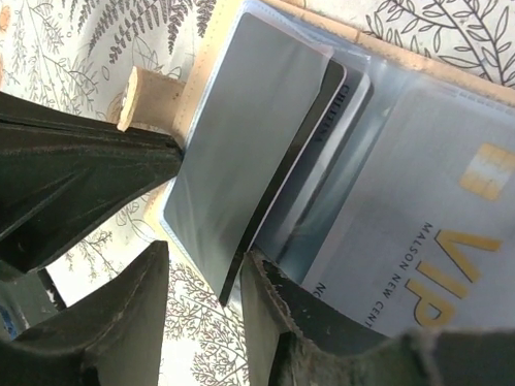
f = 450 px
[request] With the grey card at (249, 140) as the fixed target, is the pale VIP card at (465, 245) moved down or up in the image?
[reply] up
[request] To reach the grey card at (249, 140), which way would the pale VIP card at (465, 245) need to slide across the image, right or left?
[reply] left
